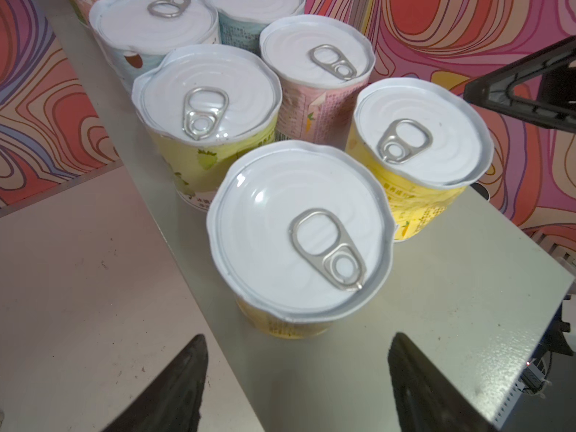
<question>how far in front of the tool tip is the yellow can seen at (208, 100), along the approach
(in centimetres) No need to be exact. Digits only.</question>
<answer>8</answer>
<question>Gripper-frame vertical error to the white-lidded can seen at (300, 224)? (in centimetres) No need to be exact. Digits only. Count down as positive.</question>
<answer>-4</answer>
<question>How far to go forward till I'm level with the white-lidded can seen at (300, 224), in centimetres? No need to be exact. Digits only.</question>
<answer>3</answer>
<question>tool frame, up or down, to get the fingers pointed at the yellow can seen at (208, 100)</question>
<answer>up</answer>
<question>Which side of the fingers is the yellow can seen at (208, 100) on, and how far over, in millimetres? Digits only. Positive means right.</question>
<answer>-45</answer>
